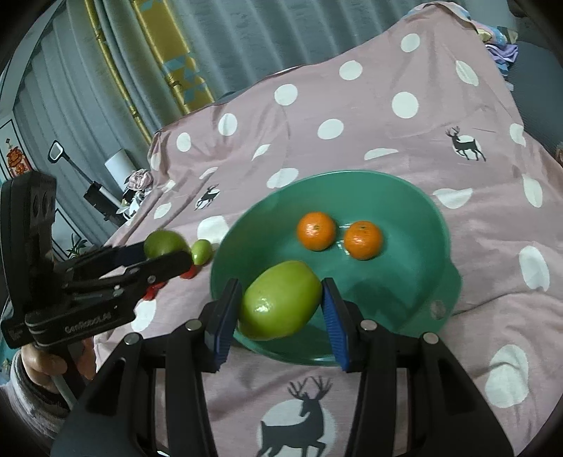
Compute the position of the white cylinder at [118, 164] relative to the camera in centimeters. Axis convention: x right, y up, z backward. -102.3, 40.6, -100.7
